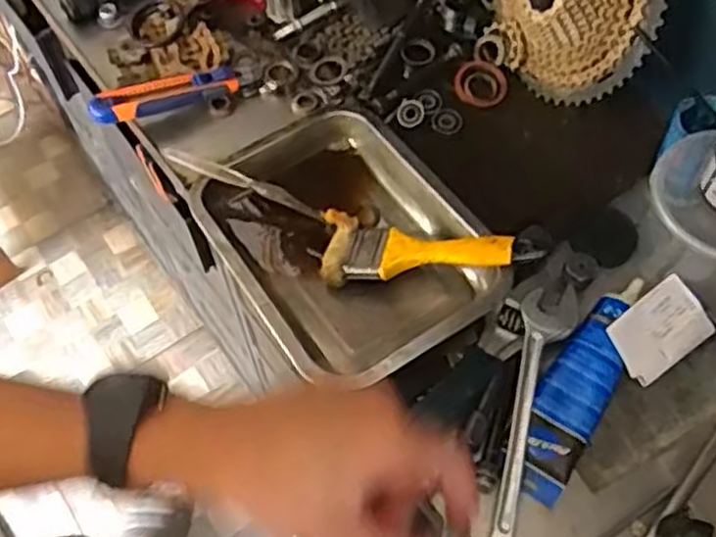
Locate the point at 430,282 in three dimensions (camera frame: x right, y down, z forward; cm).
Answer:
(6.2, 1.2, 64.2)

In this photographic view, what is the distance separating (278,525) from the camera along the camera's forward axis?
367 mm

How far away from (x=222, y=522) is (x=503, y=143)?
3.298 feet

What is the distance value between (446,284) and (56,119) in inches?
63.15

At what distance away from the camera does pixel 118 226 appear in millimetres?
1728

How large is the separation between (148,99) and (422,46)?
277 millimetres

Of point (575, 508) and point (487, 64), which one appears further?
point (487, 64)

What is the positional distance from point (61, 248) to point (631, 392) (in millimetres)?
1452

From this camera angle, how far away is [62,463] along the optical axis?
1.176 ft

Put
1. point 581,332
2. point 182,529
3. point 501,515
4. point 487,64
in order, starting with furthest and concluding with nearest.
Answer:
point 182,529
point 487,64
point 581,332
point 501,515

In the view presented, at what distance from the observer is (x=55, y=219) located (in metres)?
1.797

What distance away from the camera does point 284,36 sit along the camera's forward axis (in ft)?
2.604

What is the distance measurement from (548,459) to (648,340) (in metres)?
0.124

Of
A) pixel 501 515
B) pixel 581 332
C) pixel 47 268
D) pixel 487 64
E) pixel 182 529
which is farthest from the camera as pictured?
pixel 47 268

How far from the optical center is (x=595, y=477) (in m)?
0.570

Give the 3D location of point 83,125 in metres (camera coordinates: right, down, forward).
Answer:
(-0.548, -0.285, 1.505)

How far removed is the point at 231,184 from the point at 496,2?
333 millimetres

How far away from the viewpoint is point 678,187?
64.4cm

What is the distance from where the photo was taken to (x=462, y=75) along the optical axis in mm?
752

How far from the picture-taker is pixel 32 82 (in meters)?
1.850

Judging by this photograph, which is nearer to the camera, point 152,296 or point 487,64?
point 487,64

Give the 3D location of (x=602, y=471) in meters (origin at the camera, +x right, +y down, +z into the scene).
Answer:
(0.186, 0.154, 0.571)

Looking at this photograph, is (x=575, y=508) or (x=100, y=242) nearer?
(x=575, y=508)
